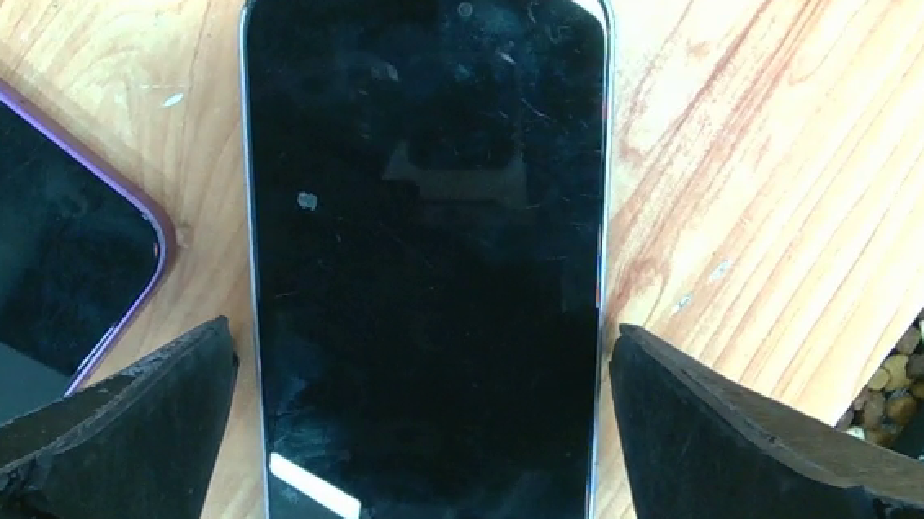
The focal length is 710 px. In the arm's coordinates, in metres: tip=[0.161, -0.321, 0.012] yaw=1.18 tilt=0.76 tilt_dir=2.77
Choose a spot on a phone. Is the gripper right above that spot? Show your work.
Phone: at (426, 234)
Going straight down, the gripper lands at: (422, 339)
Error right in the image ~ 0.000 m
Error up in the image ~ 0.023 m
Image right, in the arm's axes = (cos(yaw), sin(yaw)) = (cos(1.18), sin(1.18)) = (0.381, 0.925)
Image up, in the arm's axes = (-sin(yaw), cos(yaw)) = (-0.925, 0.381)
Move = error right * image right + error up * image up = 0.000 * (0.381, 0.925) + 0.023 * (-0.925, 0.381) = (-0.021, 0.009) m
Target = tip + move = (0.161, -0.321) + (-0.021, 0.009) = (0.140, -0.312) m
Distance to move = sqrt((-0.021)**2 + 0.009**2) = 0.023 m
Lined up (within 0.02 m)? 0.023 >= 0.02, so no
